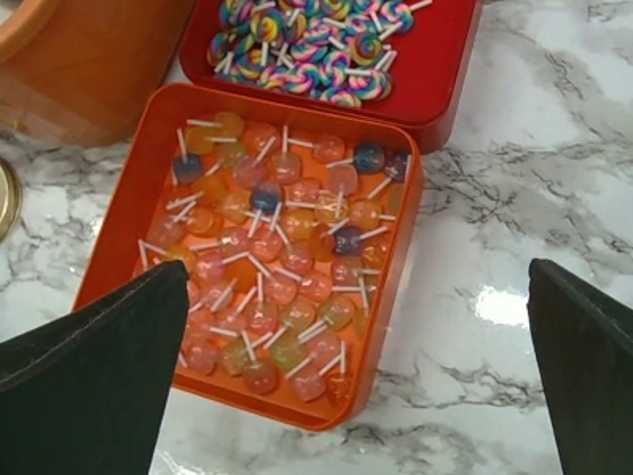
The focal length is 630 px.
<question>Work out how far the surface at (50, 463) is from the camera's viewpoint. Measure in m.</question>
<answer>About 0.095 meters.</answer>
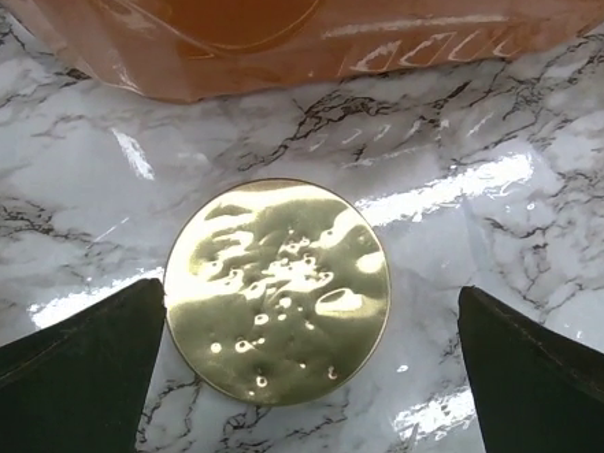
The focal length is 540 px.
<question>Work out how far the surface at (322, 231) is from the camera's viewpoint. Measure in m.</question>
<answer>About 0.199 meters.</answer>
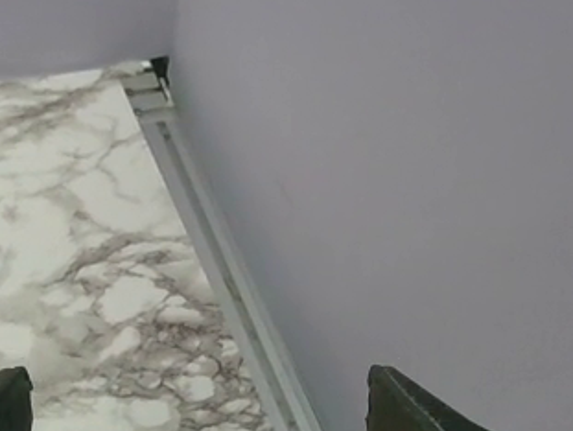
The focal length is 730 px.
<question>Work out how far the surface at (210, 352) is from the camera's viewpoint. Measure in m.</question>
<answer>About 0.580 meters.</answer>
